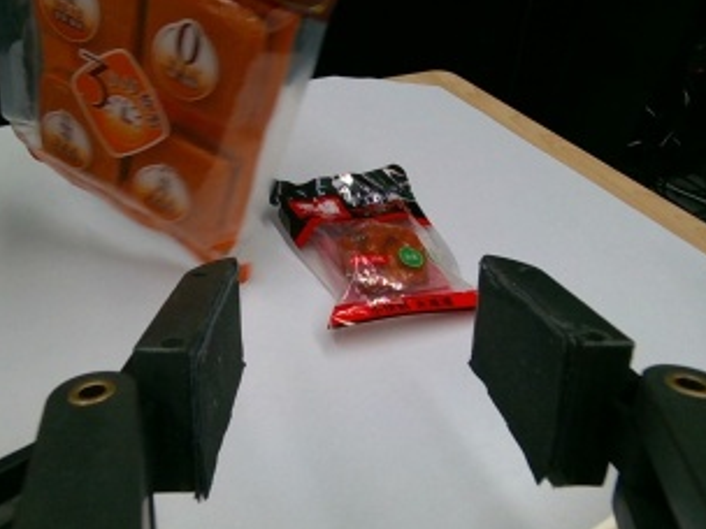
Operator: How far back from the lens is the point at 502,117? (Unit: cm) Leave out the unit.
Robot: 57.4
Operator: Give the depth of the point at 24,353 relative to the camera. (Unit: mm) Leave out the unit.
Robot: 273
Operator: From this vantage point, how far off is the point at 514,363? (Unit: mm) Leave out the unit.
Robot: 87
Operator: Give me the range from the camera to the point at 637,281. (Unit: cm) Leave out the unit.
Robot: 37.0
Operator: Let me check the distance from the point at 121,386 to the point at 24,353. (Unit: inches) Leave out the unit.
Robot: 10.3
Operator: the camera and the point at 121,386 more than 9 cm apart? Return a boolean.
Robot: false
